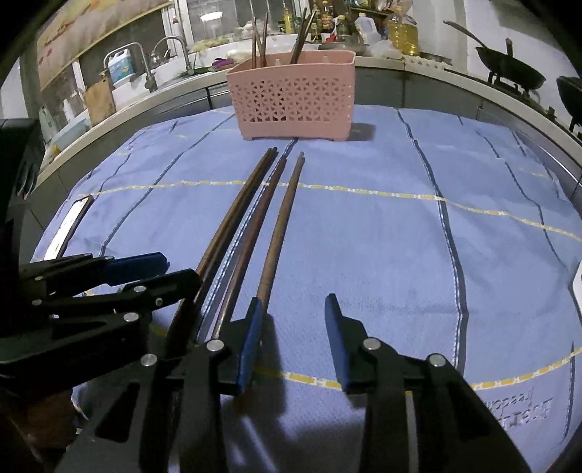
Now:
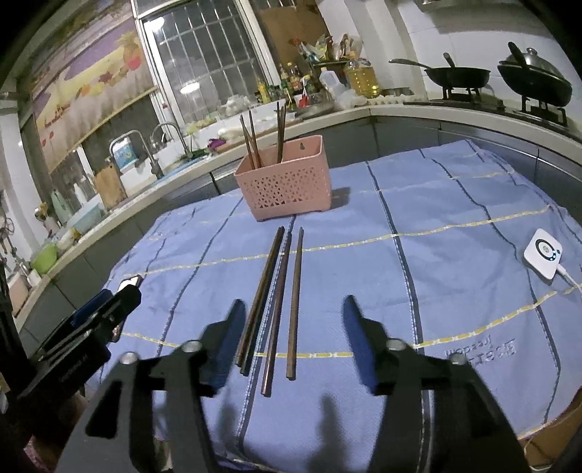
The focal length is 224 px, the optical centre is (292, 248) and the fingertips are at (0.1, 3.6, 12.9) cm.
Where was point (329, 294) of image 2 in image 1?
[332, 269]
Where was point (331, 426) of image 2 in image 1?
out of view
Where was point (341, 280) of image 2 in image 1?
[354, 249]
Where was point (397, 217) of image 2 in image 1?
[439, 178]
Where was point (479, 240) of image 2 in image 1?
[535, 246]
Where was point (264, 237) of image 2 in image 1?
[248, 159]
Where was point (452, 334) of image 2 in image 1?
[497, 378]
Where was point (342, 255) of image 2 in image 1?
[360, 206]
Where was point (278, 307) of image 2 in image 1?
[239, 270]
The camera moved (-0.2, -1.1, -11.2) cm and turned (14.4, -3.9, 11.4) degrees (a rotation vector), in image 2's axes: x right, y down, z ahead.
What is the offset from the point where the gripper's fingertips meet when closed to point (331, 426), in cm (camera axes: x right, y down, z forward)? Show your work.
In image 1: out of view, so can't triangulate
Depth ≈ 14.1 cm
Right of the camera ≈ 3.2 cm
Down from the camera ≈ 14.8 cm
From the fingertips = (right, down, depth) - fingertips = (3.2, 14.8, 14.1) - (0.1, 3.6, 12.9) = (3.1, 11.2, 1.2) cm
Would closing now pinch that exact spot? no
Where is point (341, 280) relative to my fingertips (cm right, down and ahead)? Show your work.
In image 1: (354, 249)
Lens distortion: small
Corrected for the turn = (354, 249) rotated by (-14.4, 3.9, -11.4) degrees = (377, 292)
Parallax in x = 377 - 341 = 36 px
Pixels from centre = 377 - 292 = 85 px
Depth = (focal length · move right - pixels from centre · move ahead) / parallax = (224 · (-0.2) - 85 · (-11.2)) / 36 = (-44.8 - (-952)) / 36 = 907.2 / 36 = 25.2 cm
Right of the camera = (x - centre x) · depth / focal length = (341 - 292) · 25.2 / 224 = 5.5 cm
Down from the camera = (y - centre y) · depth / focal length = (280 - 248) · 25.2 / 224 = 3.6 cm
From the fingertips = (right, down, depth) - fingertips = (5.5, 3.6, 25.2) - (0.1, 3.6, 12.9) = (5.4, 0.0, 12.3) cm
Would closing now pinch that exact spot? no
